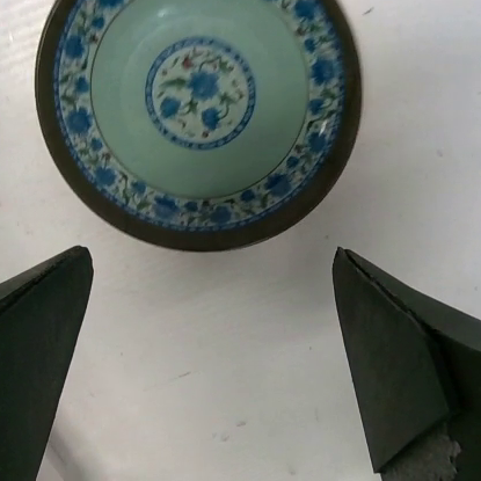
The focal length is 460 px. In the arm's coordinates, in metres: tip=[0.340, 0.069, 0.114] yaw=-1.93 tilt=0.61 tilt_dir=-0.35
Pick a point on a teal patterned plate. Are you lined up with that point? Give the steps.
Teal patterned plate: at (198, 72)
Going straight down, the gripper lands at: (220, 192)
Gap right in the picture ≈ -0.011 m
Gap up in the picture ≈ 0.060 m
Picture right, in the arm's axes = (cos(yaw), sin(yaw)) = (cos(-1.93), sin(-1.93)) = (-0.352, -0.936)
Picture up, in the arm's axes = (-sin(yaw), cos(yaw)) = (0.936, -0.352)
Move = gap right × picture right + gap up × picture up = -0.011 × (-0.352, -0.936) + 0.060 × (0.936, -0.352) = (0.060, -0.011) m
Goal = tip + move = (0.340, 0.069) + (0.060, -0.011) = (0.400, 0.058) m
Distance to move = √(0.060² + (-0.011)²) = 0.061 m
Lined up (within 0.02 m)? 0.061 ≥ 0.02, so no
